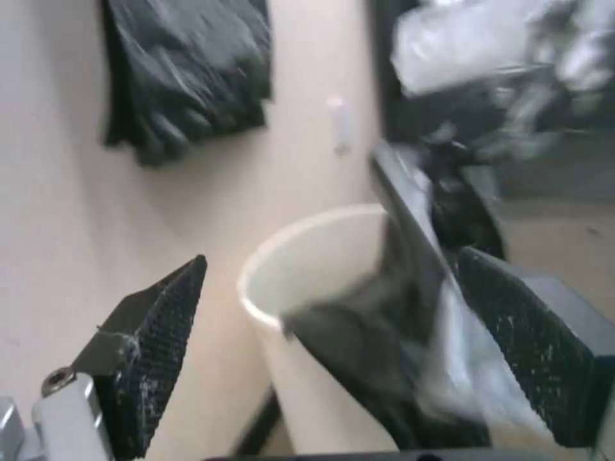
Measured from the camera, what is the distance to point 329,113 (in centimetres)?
60.9

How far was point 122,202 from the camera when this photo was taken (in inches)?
14.26

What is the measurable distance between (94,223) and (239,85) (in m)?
0.202

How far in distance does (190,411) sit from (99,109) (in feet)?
1.009

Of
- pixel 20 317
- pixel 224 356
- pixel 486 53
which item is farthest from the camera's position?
pixel 486 53

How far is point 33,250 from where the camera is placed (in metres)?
0.294

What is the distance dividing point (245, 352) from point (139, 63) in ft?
1.102

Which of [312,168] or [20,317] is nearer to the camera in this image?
[20,317]

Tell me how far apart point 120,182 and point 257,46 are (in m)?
0.204

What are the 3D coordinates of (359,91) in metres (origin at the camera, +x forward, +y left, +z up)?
(0.696, -0.118, 0.238)

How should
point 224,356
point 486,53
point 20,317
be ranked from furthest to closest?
point 486,53, point 224,356, point 20,317

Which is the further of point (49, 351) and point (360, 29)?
point (360, 29)

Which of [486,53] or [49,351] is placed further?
[486,53]

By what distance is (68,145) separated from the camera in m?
0.319

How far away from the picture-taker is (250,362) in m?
0.504

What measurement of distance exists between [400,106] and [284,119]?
14.75 inches

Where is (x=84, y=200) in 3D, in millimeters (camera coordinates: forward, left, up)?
(330, 236, 27)

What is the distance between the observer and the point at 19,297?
28.5 cm

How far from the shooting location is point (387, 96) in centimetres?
77.5

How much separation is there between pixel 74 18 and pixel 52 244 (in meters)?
0.179

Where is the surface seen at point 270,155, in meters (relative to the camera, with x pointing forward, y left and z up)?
(0.513, 0.058, 0.095)

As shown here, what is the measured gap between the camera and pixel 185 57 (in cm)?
33.5

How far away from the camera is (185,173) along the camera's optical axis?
1.404 ft
